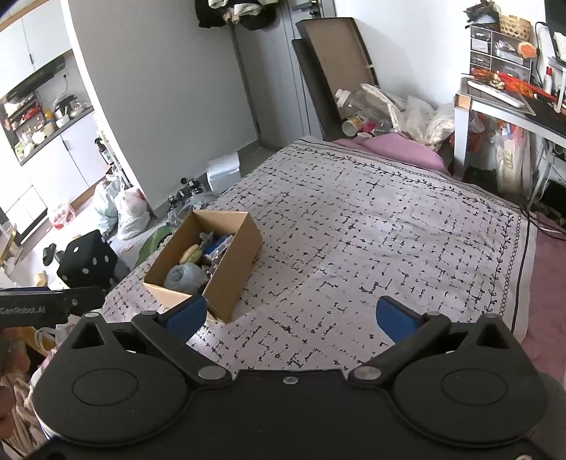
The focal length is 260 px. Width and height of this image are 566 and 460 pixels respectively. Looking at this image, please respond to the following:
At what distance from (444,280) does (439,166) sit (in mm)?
388

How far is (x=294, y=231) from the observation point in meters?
0.57

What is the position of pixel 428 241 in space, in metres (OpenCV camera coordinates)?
(0.264, 0.015, 0.458)

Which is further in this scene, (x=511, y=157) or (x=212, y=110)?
(x=212, y=110)

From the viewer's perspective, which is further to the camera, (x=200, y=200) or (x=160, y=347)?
(x=200, y=200)

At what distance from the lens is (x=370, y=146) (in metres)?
0.77

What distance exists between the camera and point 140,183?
1.32m

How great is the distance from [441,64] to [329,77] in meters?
0.45

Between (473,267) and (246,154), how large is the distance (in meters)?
1.66

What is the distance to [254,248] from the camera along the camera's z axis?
0.50 metres

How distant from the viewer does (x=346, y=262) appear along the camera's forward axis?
0.47 m

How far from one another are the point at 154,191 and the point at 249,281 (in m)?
1.21

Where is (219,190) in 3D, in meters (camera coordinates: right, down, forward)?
(-0.412, -0.251, 1.477)

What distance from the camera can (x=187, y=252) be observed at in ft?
1.60

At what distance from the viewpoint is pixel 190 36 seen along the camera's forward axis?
1117 millimetres

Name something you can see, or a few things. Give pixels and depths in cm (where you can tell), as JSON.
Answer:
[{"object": "open cardboard box", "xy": [234, 280], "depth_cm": 44.8}, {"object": "bedspread", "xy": [371, 226], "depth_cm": 52.7}, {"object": "desk", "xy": [509, 110]}, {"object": "burger-shaped toy", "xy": [190, 252], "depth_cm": 49.0}]

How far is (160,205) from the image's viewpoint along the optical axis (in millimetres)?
1462

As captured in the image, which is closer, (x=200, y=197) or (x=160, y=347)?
(x=160, y=347)
